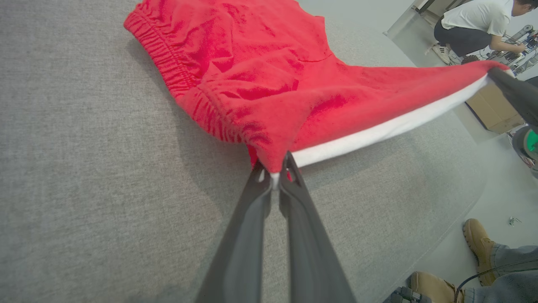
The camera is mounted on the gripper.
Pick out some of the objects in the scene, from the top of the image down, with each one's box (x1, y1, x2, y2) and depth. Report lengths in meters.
- tan work boot: [463, 218, 496, 286], 0.752 m
- tan work boot: [410, 271, 464, 303], 0.562 m

